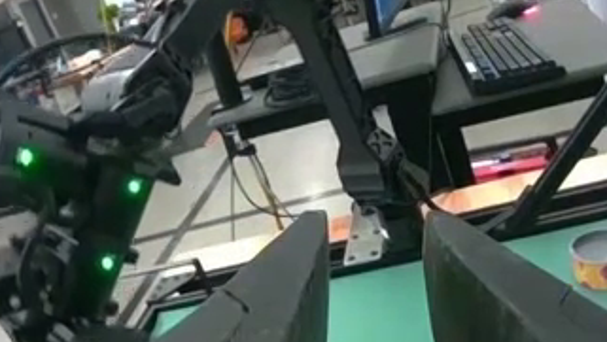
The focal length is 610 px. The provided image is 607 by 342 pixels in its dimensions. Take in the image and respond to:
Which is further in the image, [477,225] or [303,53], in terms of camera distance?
[477,225]

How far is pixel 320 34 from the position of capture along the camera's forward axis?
0.641 m

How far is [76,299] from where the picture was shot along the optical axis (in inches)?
17.47

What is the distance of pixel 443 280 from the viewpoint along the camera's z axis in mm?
92

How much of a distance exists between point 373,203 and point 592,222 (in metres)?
0.264

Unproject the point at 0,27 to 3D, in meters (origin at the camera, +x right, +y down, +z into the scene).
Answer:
(-2.175, -1.038, 4.387)

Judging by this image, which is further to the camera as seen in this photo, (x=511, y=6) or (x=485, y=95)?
(x=511, y=6)

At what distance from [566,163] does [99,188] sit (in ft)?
1.744

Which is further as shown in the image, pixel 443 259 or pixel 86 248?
pixel 86 248

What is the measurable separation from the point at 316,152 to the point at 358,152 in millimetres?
3126

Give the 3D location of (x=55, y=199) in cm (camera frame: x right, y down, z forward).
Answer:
(-17.0, 1.9, 42.7)

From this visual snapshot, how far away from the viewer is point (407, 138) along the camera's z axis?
1158 millimetres

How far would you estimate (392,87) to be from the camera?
1131mm

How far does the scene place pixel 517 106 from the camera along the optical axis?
108.3 cm

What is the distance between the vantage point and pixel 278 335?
0.210 feet

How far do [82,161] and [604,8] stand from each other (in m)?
1.706

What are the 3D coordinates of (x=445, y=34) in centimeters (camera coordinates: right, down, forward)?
(33.0, -31.7, 139.5)

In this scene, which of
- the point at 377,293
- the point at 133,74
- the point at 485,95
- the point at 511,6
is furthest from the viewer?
the point at 511,6

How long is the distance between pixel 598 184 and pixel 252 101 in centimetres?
71.1

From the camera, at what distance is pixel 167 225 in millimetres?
3634

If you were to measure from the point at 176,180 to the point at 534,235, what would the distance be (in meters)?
0.461

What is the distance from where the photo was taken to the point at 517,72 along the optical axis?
1056mm

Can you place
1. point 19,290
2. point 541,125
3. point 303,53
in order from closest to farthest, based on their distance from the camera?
point 19,290 < point 303,53 < point 541,125
